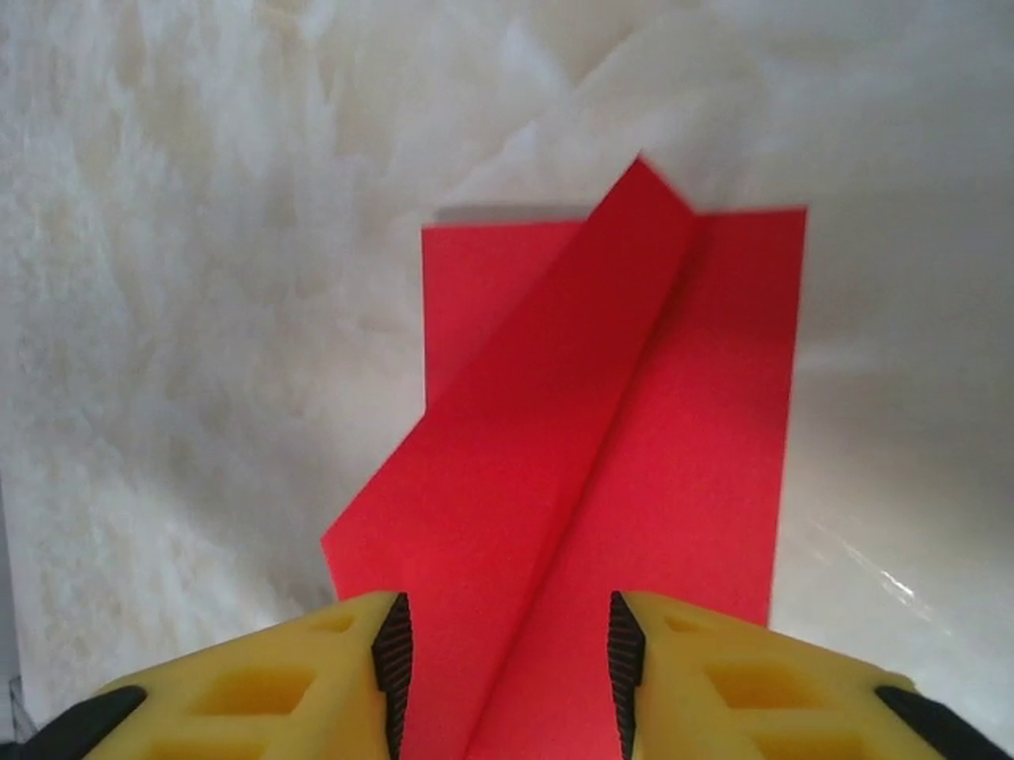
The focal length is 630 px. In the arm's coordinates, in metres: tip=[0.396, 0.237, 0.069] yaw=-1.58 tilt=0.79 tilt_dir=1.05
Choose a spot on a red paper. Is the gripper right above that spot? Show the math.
Red paper: at (460, 521)
Going straight down, the gripper lands at: (680, 529)
Offset right in the picture ≈ -0.061 m
Offset up in the picture ≈ -0.010 m
Picture right, in the arm's axes = (cos(yaw), sin(yaw)) = (cos(-1.58), sin(-1.58)) = (-0.009, -1.000)
Picture up, in the arm's axes = (-sin(yaw), cos(yaw)) = (1.000, -0.009)
Move = offset right * picture right + offset up * picture up = -0.061 * (-0.009, -1.000) + (-0.010) * (1.000, -0.009) = (-0.009, 0.061) m
Goal = tip + move = (0.396, 0.237) + (-0.009, 0.061) = (0.387, 0.298) m
Distance to move = sqrt((-0.009)^2 + 0.061^2) = 0.062 m
Lined up (within 0.02 m)? 0.062 >= 0.02, so no
